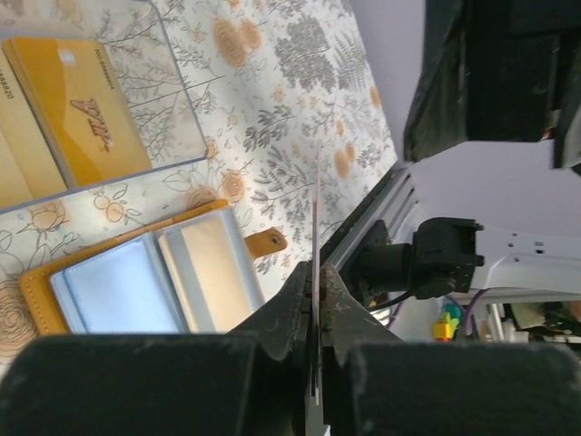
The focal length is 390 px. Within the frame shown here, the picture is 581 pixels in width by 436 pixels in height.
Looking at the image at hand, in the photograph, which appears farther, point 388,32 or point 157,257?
point 388,32

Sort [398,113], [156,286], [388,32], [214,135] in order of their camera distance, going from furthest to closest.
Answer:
[398,113]
[388,32]
[214,135]
[156,286]

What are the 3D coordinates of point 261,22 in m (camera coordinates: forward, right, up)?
(0.431, -0.030, 0.214)

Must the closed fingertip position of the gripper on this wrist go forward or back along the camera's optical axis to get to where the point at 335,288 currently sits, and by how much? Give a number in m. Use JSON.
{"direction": "back", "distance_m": 0.038}

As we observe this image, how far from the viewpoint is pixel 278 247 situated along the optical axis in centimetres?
32.5

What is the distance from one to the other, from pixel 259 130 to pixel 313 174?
101 millimetres

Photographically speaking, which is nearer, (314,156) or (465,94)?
(465,94)

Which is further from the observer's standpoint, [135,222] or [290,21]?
[290,21]

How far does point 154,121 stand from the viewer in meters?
0.296

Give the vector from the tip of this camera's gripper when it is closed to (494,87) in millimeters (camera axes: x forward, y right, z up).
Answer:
(40, 94, 86)

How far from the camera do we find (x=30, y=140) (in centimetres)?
21.5

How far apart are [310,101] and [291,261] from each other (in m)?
0.212

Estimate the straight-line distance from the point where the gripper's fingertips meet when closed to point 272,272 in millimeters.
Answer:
232

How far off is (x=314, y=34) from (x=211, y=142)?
282 millimetres

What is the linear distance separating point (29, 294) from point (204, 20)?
26.9 cm

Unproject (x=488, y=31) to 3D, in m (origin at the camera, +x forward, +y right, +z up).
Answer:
(0.184, 0.098, 0.092)

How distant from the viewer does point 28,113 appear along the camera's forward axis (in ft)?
0.714

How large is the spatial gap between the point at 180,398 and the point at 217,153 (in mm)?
323

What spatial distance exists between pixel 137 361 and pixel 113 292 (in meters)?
0.229

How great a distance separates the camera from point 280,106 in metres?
0.435

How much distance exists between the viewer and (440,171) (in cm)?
74.1

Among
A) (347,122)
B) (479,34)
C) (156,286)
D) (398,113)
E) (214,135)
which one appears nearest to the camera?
(479,34)

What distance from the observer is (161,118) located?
0.301 metres

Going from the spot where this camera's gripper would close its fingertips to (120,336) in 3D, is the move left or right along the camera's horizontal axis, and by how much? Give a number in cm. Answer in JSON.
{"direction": "left", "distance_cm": 2.5}

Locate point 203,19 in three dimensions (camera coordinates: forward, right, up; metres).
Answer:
(0.356, -0.077, 0.178)

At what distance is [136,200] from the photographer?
273 millimetres

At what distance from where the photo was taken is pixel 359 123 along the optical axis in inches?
23.97
